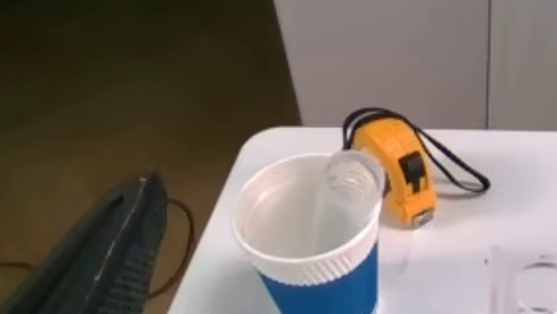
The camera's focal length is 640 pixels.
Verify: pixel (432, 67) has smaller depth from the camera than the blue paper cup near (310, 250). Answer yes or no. No.
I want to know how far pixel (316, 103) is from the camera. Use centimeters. 120.4
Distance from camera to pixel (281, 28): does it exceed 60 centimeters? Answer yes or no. Yes.
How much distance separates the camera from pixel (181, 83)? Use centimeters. 203.4
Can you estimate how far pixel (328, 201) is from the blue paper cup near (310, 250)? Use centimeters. 3.2
